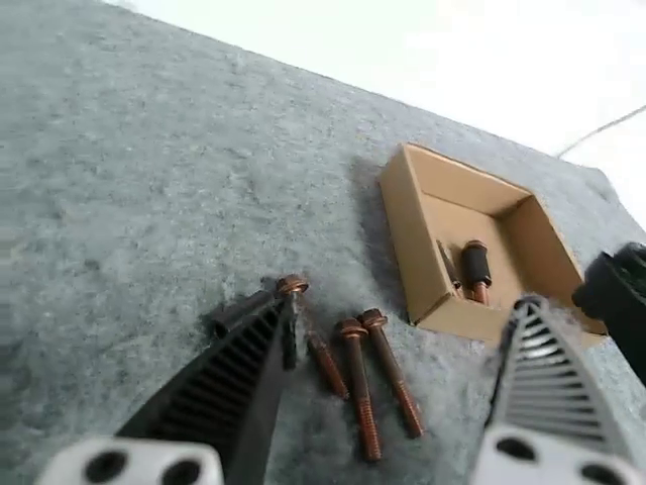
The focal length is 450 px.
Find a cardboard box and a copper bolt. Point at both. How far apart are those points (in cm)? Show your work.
Cardboard box: pixel (438, 199), depth ≈ 41.3 cm
Copper bolt: pixel (373, 320), depth ≈ 26.6 cm
Gap in the image plane ≈ 11.4 cm
Depth gap = 41.3 − 26.6 = 14.7 cm
Total distance = √(gap in the image plane² + depth gap²) = √(11.4² + 14.7²) = 18.6 cm
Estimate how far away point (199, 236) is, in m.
0.26
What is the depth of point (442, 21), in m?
0.46
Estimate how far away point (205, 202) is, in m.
0.28
